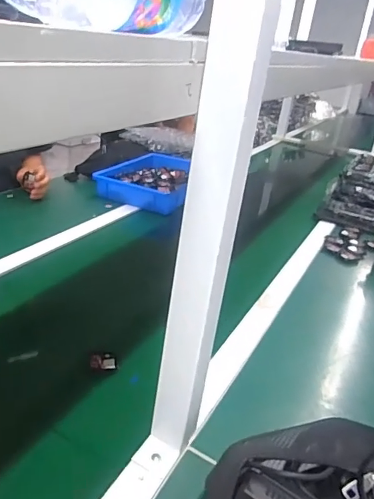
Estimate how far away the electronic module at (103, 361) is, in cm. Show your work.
Edge pixels: (89, 362), (117, 362)
True span ≈ 3.8 cm
Span in pixels = 117 − 89 = 28 px
Focal length ≈ 450 px
Distance from the camera = focal length × true span / span in pixels = 450 × 3.8 / 28 = 61.1 cm
